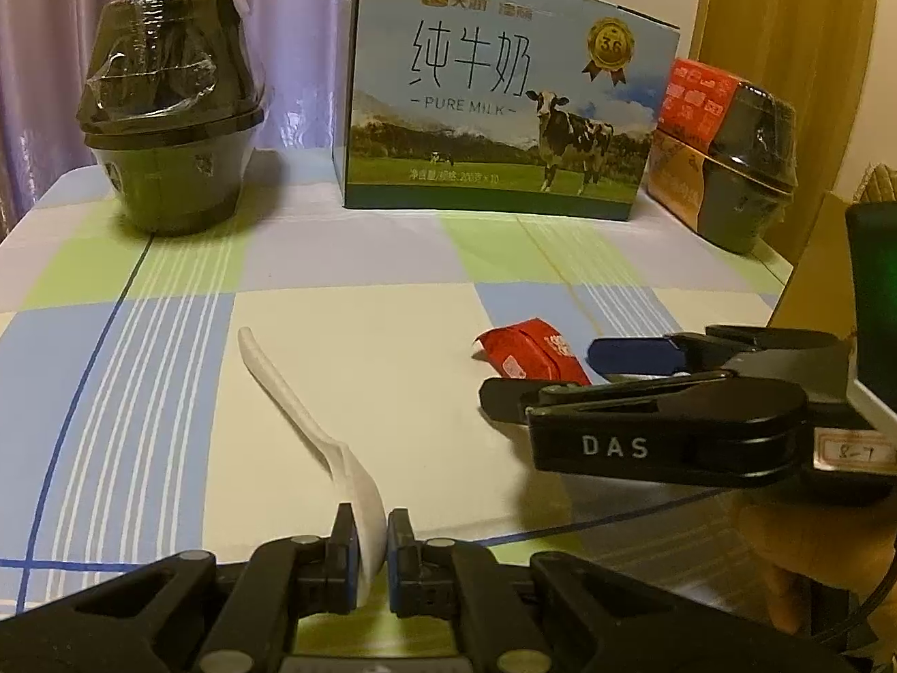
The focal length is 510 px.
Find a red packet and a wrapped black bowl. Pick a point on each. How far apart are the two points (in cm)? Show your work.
Red packet: at (529, 354), depth ≈ 23.3 cm
Wrapped black bowl: at (175, 132), depth ≈ 25.9 cm
Difference across the image ≈ 23.7 cm
Depth difference = 25.9 - 23.3 = 2.6 cm
Total distance = √(difference across the image² + depth difference²) = √(23.7² + 2.6²) = 23.8 cm
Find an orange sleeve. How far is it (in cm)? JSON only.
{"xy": [679, 175], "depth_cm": 42.7}
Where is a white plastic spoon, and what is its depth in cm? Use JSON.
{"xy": [311, 425], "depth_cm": 21.2}
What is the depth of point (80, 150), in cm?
103.7
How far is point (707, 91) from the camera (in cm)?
35.4
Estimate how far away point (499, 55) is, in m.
0.301
